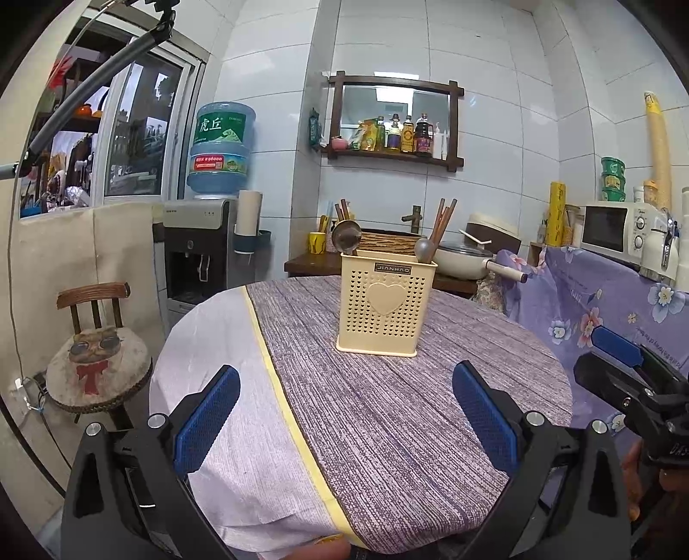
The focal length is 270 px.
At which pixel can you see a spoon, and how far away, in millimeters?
(424, 250), 402 millimeters

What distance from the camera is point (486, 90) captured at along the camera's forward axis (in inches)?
42.13

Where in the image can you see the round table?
(387, 409)

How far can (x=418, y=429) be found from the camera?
0.25 meters

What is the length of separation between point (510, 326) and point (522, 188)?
113.0 centimetres

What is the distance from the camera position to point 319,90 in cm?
108.4

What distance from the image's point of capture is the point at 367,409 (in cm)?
28.5

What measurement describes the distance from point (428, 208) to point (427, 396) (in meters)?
1.23

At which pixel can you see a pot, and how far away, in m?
(467, 258), 0.935 m

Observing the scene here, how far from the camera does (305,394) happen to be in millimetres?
302

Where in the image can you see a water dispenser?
(206, 241)

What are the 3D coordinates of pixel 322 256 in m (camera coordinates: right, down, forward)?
(-0.107, -0.150, 1.219)

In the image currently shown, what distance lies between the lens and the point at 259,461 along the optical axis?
0.20 metres

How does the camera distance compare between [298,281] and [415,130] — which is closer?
[298,281]

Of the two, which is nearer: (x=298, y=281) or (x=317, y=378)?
(x=317, y=378)

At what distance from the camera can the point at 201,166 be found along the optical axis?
81.2cm

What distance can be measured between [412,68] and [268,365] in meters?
1.68

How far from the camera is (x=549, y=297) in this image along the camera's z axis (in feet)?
2.98

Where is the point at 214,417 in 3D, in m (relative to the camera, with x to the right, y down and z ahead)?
(-0.048, 0.047, 0.081)

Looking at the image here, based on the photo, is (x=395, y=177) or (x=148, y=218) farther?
(x=395, y=177)

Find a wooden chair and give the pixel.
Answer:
(97,357)

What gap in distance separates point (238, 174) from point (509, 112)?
5.047 feet

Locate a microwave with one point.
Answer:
(616, 226)
